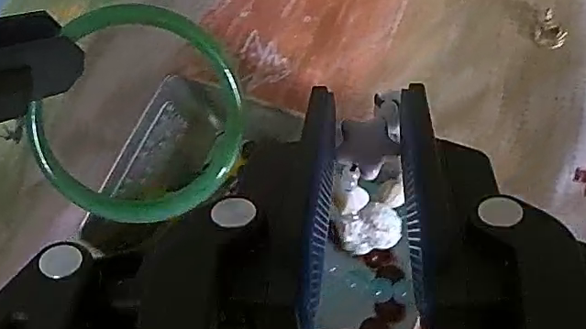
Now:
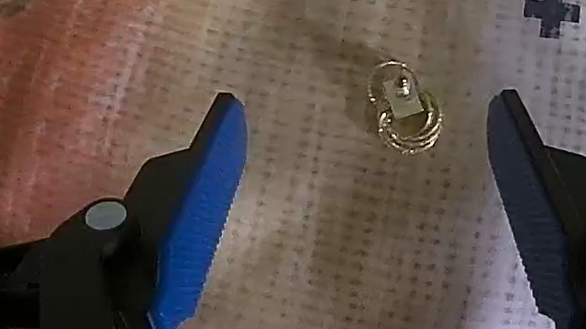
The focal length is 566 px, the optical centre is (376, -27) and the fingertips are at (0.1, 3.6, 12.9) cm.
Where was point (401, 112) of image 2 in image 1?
[546, 29]
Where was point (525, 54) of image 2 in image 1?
out of view
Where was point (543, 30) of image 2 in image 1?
out of view
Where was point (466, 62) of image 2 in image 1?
[576, 10]
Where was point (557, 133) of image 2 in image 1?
out of view
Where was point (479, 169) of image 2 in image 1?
[585, 55]
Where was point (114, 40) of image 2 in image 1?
[392, 0]
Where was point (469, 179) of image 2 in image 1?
[580, 60]
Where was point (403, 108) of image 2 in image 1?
[547, 27]
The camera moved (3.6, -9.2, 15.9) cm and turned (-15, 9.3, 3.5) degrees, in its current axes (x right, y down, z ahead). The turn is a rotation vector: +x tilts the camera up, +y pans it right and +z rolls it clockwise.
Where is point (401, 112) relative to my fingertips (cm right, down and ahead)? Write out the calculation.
Match in image 1: (546, 29)
Lens distortion: small
With the camera's turn undone = (546, 29) rotated by (15, -9.3, -3.5) degrees = (449, -127)
Parallax in y = -127 − 112 = -239 px
Pixels from centre = -127 − (-27) = -100 px
Depth = (focal length × move down − pixels from centre × move ahead) / parallax = (566 × (-9.2) − (-100) × 15.9) / (-239) = (-5207.2 − (-1590)) / (-239) = -3617.2 / (-239) = 15.1 cm
Right of the camera = (x − centre x) × depth / focal length = (401 − 376) × 15.1 / 566 = 0.7 cm
Down from the camera = (y − centre y) × depth / focal length = (112 − (-27)) × 15.1 / 566 = 3.7 cm
From the fingertips = (right, down, depth) − fingertips = (0.7, 3.7, 15.1) − (0.1, 3.6, 12.9) = (0.6, 0.1, 2.2) cm
Would closing now pinch that exact spot? no
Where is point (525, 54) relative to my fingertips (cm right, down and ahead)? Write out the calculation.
Match in image 1: out of view, so can't triangulate
Estimated depth ≈ 15.4 cm
Right of the camera ≈ 4.2 cm
Down from the camera ≈ 2.3 cm
From the fingertips = (right, down, depth) − fingertips = (4.2, 2.3, 15.4) − (0.1, 3.6, 12.9) = (4.1, -1.3, 2.5) cm
Would closing now pinch that exact spot? no
